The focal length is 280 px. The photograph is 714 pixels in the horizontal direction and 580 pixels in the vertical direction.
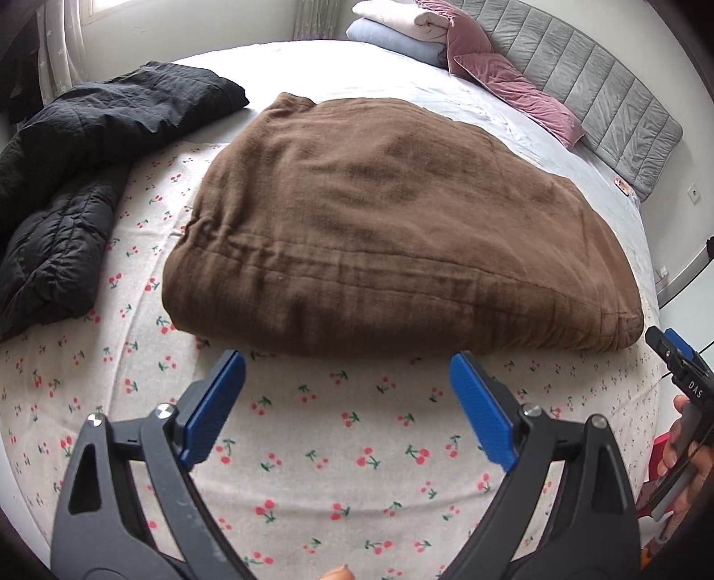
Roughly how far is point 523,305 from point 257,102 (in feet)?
1.679

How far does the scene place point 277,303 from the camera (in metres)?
0.162

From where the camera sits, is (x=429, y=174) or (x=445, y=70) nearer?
(x=429, y=174)

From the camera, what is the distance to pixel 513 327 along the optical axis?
0.589 ft

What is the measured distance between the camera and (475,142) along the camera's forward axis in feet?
1.028

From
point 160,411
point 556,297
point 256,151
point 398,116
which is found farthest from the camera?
point 398,116

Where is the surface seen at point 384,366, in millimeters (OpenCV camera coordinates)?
(28, 62, 192)

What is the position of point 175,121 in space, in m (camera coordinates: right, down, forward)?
(-0.241, -0.225, 0.282)

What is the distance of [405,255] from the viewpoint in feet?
0.606

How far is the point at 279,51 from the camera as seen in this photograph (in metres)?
0.715

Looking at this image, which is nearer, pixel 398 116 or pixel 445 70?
pixel 398 116

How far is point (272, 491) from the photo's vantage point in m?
0.130

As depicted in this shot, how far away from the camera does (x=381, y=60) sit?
81.4 centimetres

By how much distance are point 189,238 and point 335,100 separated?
31.2 centimetres

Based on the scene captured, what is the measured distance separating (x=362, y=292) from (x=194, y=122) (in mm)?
369

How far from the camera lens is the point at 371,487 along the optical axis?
0.142m

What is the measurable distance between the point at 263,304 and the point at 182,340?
75 millimetres

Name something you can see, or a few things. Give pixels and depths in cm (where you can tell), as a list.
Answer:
- brown garment (379,232): 19.3 cm
- cherry-print sheet (338,451): 15.3 cm
- black padded jacket (89,169)
